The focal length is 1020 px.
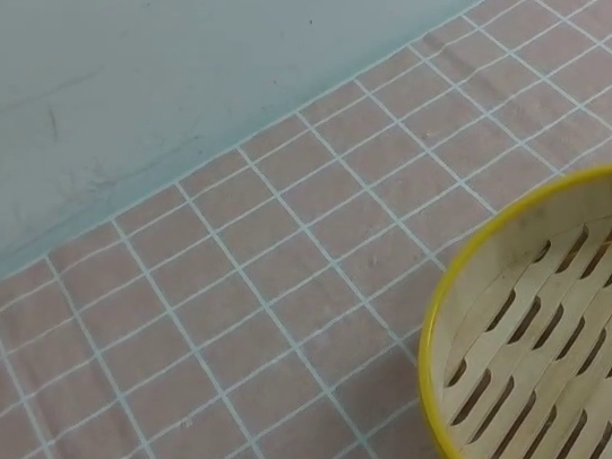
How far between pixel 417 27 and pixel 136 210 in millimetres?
244

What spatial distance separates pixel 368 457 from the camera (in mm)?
532

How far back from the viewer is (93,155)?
0.709 meters

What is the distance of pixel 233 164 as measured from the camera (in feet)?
2.361

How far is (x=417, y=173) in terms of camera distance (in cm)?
65.9

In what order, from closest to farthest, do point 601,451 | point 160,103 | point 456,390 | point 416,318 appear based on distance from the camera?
point 601,451, point 456,390, point 416,318, point 160,103

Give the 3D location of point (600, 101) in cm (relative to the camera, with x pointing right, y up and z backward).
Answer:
(19.1, 8.4, -65.1)

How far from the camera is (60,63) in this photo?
66.2 centimetres

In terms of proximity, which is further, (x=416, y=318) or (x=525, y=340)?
(x=416, y=318)

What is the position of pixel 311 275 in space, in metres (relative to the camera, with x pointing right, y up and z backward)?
(0.003, -0.028, -0.629)

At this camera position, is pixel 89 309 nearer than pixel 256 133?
Yes

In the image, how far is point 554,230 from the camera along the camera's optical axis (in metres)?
0.548

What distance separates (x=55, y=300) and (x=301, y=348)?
18.0 cm

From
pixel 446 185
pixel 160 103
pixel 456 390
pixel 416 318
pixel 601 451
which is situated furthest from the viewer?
pixel 160 103

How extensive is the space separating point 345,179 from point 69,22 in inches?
7.54

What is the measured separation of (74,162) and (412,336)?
27.0 centimetres

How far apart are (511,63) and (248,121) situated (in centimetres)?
19.1

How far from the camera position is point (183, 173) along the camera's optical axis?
0.738 meters

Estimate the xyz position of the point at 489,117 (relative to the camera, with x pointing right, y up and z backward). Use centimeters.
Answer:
(12.1, 7.5, -67.4)

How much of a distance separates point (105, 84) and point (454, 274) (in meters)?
0.287

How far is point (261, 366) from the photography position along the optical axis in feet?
1.949

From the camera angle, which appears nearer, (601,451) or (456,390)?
(601,451)

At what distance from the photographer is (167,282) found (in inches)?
26.11
